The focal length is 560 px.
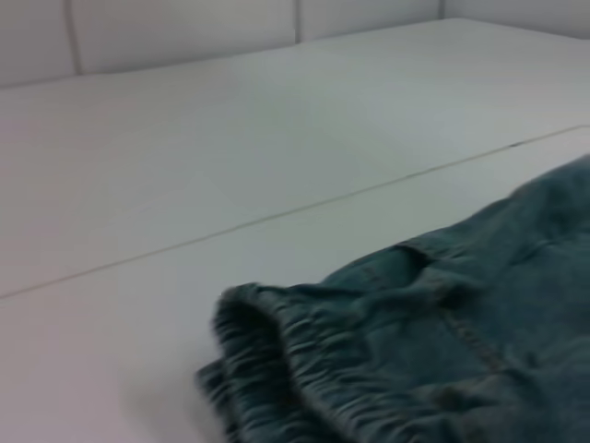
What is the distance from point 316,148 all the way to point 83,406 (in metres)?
0.38

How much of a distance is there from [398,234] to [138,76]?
2.033 ft

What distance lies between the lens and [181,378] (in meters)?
0.31

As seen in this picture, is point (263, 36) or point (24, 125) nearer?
point (24, 125)

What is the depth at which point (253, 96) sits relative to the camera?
779 millimetres

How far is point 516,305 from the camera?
338mm

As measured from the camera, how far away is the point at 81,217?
0.48m

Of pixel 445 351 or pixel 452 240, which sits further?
pixel 452 240

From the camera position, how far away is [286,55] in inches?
39.24

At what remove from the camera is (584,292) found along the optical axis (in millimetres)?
348

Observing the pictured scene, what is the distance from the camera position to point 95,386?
1.003 feet

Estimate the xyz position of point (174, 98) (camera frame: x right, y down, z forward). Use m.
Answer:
(-0.158, -0.176, 0.785)

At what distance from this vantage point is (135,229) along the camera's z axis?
1.494ft

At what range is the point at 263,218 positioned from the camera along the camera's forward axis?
463 millimetres

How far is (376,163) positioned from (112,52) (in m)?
0.57

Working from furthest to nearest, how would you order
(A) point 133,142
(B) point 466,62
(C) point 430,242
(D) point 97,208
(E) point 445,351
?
(B) point 466,62, (A) point 133,142, (D) point 97,208, (C) point 430,242, (E) point 445,351

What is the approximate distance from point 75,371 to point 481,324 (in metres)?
0.23

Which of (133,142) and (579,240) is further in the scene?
(133,142)

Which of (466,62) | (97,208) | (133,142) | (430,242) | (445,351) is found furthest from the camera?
(466,62)

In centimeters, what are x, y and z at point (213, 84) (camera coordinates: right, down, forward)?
(-11.2, -21.0, 84.3)

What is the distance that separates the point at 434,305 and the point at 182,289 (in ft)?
0.54

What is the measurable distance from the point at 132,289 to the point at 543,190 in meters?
0.31

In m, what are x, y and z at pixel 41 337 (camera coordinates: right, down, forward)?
(-0.149, 0.068, 0.342)
